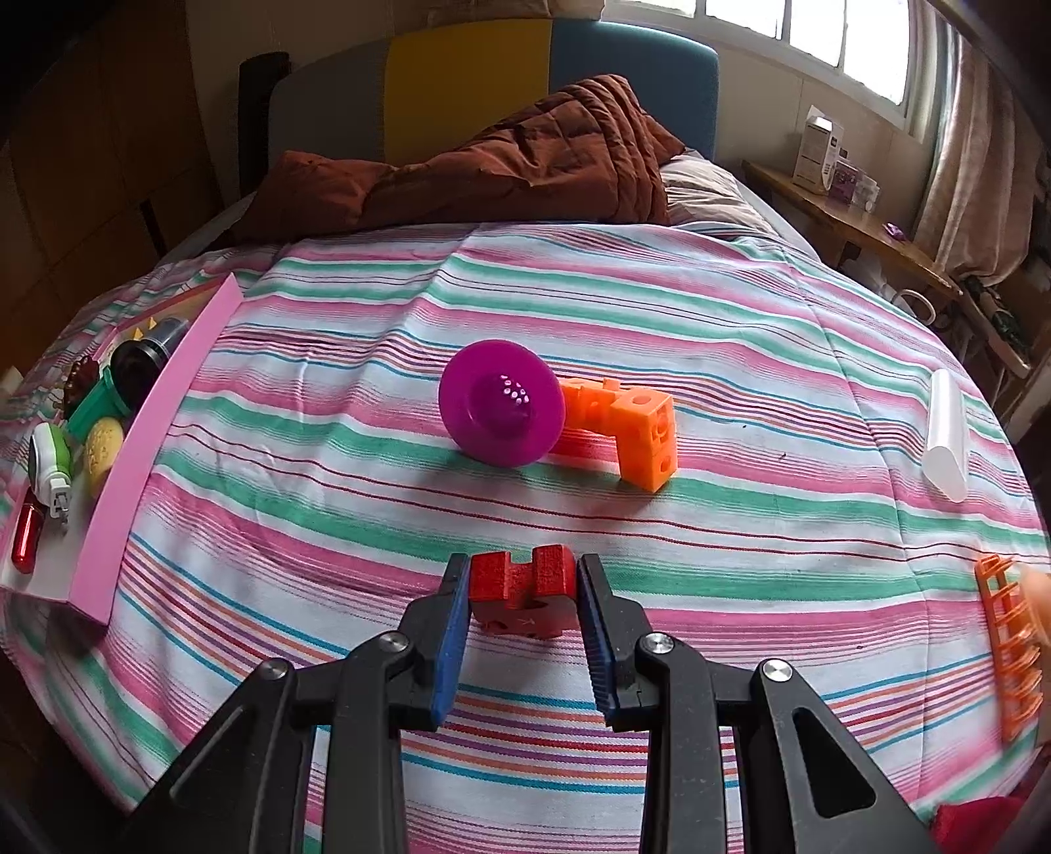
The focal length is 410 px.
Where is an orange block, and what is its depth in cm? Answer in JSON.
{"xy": [636, 416], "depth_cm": 15.1}
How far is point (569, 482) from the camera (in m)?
0.177
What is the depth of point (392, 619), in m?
0.137
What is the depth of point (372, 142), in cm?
68.0
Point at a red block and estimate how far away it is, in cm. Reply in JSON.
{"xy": [531, 600], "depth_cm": 11.0}
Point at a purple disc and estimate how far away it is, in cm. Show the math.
Location: (501, 404)
Edges: (459, 352), (543, 455)
Span in pixels = sqrt((543 - 459)^2 + (455 - 352)^2) = 133 px
True span: about 5.5 cm
Depth = focal length * true span / span in pixels = 410 * 5.5 / 133 = 17.0 cm
